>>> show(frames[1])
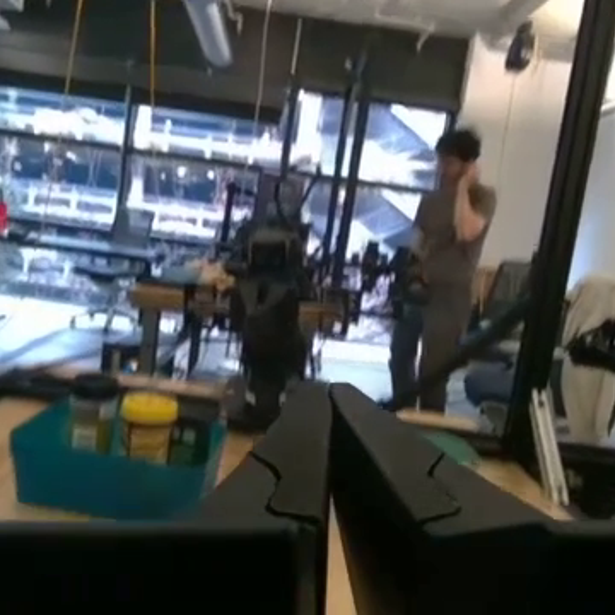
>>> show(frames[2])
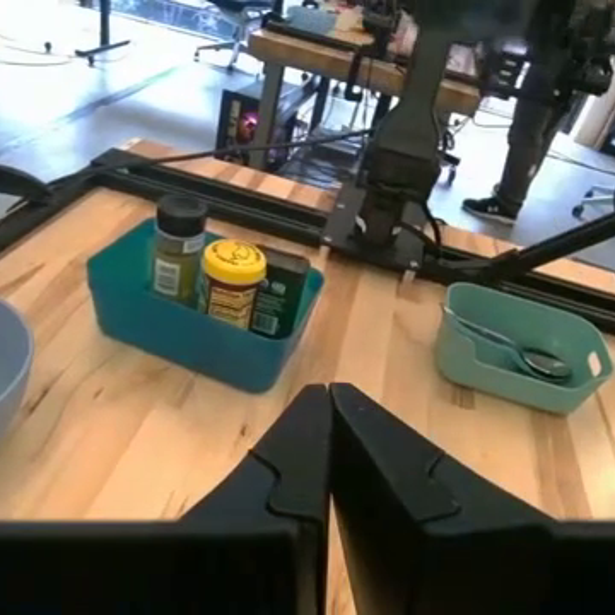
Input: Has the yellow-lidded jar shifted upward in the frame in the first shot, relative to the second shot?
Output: no
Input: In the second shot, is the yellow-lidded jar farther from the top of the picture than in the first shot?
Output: no
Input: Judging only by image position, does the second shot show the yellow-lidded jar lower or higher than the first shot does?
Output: higher
